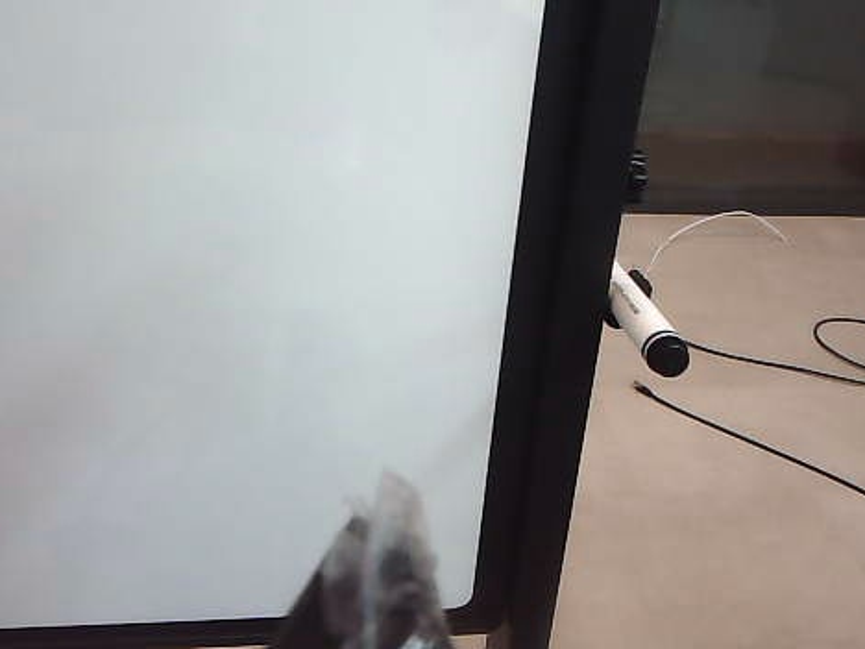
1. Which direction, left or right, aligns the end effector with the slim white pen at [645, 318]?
right
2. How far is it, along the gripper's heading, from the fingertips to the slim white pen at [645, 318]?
17.7 cm
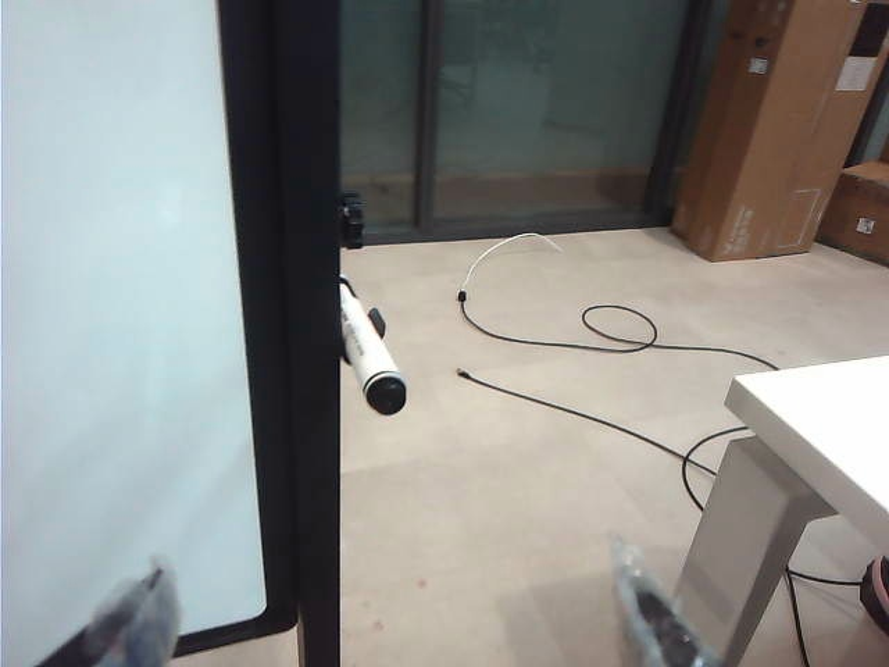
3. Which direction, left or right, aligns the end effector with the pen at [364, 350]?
left
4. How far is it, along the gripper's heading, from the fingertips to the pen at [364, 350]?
14.2 cm
